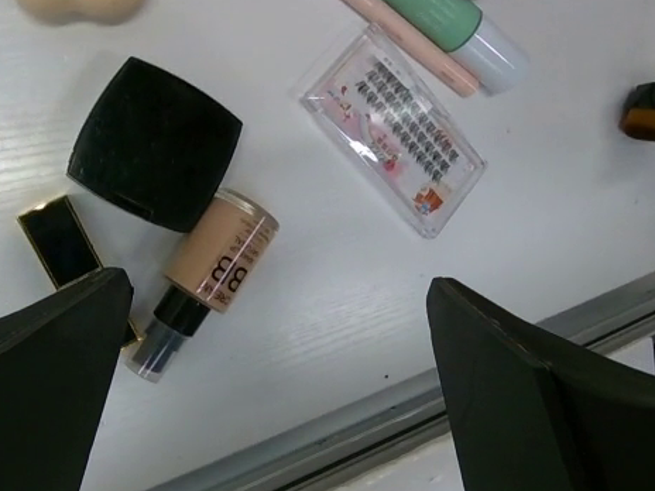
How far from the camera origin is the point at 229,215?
0.26m

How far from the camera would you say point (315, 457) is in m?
0.33

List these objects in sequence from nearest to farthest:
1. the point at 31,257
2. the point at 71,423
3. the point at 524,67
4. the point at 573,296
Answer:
the point at 71,423, the point at 31,257, the point at 524,67, the point at 573,296

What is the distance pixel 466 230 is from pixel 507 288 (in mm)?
54

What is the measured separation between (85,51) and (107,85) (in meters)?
0.03

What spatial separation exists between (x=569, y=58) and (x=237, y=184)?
262 millimetres

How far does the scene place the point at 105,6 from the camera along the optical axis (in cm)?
23.4

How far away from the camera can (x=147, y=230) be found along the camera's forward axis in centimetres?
27.0

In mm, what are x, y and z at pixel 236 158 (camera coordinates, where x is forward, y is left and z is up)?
(288, 48, 46)

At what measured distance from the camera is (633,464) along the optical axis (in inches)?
2.41

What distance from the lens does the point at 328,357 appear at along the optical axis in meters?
0.32

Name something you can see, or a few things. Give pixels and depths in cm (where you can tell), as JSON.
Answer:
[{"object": "tan foundation bottle", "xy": [216, 267], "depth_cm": 25.3}, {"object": "black square compact", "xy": [154, 143], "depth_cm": 24.9}, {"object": "clear lash tray", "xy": [393, 131]}, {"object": "mint tube", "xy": [427, 2], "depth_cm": 30.6}, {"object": "gold-black lipstick", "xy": [61, 243], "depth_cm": 23.4}]

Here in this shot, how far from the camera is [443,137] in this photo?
348 millimetres

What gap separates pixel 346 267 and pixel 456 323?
199mm

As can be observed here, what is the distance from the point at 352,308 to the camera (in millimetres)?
328

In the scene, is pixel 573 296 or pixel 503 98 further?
pixel 573 296

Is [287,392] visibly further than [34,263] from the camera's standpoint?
Yes

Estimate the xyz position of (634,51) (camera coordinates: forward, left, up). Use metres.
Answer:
(0.424, -0.233, 0.148)
